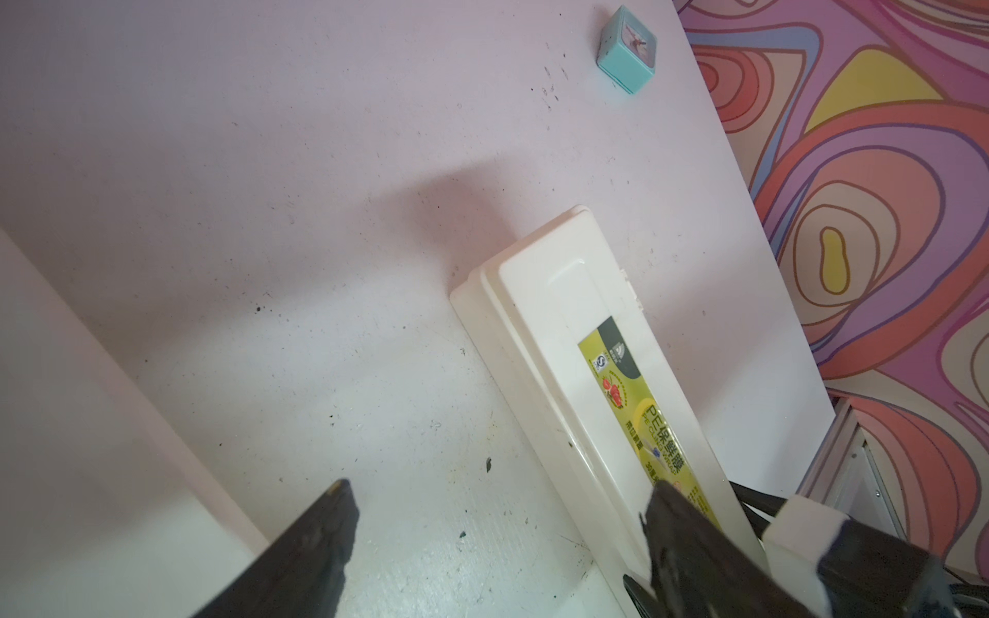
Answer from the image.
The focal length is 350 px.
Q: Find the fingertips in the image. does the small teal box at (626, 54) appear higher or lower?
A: higher
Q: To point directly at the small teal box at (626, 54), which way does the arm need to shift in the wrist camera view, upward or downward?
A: up
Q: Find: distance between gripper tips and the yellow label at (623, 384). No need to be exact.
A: roughly 0.14 meters
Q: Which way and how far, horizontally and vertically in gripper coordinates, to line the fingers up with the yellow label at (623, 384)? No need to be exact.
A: 0.08 meters to the right, 0.05 meters down
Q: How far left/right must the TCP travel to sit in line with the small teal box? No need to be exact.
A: 0.14 meters to the right
